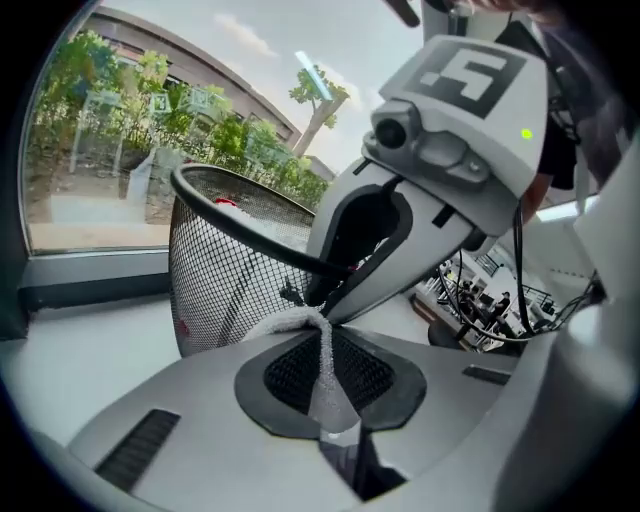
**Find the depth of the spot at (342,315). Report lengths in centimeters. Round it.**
It's 10cm away.

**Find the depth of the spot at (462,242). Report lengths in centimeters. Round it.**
It's 7cm away.

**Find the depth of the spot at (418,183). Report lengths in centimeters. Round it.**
It's 8cm away.

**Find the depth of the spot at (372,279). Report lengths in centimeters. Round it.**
It's 9cm away.

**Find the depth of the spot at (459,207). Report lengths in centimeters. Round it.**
It's 7cm away.

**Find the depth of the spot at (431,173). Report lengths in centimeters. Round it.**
It's 8cm away.

